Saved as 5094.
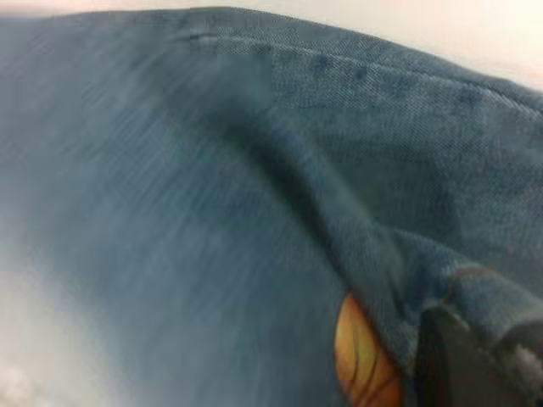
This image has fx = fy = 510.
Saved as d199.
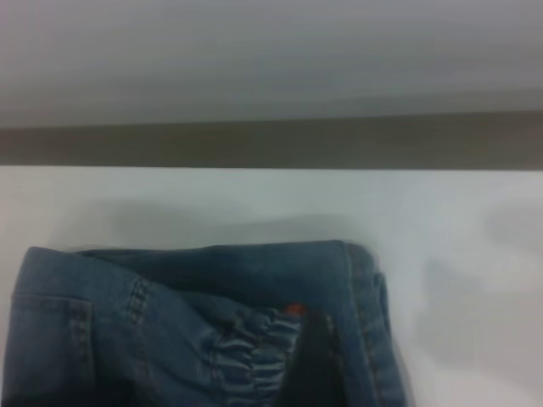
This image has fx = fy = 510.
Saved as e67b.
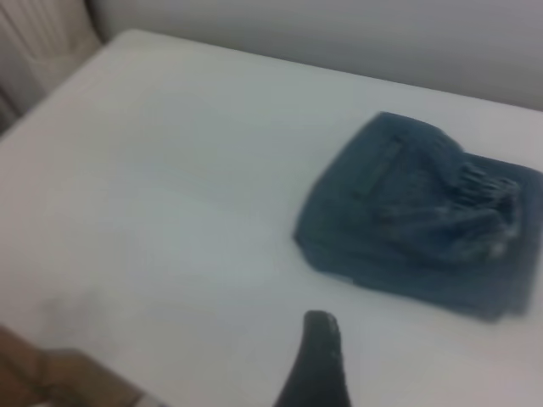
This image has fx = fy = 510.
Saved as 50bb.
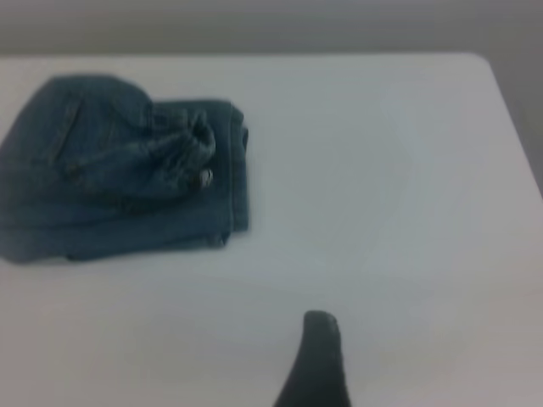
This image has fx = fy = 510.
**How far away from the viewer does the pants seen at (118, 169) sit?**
about 509 millimetres

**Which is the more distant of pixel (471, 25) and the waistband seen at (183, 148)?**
pixel (471, 25)

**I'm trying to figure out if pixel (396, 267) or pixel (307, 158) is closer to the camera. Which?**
pixel (396, 267)

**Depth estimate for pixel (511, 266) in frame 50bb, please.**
about 525 millimetres

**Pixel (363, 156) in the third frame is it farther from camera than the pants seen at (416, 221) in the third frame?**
yes

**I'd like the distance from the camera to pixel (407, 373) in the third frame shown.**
about 557 millimetres

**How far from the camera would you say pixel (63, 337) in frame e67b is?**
about 635 millimetres

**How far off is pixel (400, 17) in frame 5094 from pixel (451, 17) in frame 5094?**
about 24 millimetres

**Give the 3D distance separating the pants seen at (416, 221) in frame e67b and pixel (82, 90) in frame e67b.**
about 690 millimetres

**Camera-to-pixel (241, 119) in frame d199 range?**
about 435 millimetres

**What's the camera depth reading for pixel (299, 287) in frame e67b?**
about 623 millimetres

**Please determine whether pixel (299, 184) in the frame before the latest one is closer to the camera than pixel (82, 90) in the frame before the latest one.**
yes

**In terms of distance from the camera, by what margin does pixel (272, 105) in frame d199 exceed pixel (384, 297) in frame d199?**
about 68 millimetres

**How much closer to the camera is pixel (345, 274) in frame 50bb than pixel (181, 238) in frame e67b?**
177 millimetres

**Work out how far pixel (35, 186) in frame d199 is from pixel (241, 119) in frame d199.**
about 189 millimetres

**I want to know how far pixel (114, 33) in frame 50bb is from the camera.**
about 807 millimetres

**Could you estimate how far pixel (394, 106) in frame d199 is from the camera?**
about 398 millimetres

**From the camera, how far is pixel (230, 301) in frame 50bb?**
about 508 millimetres

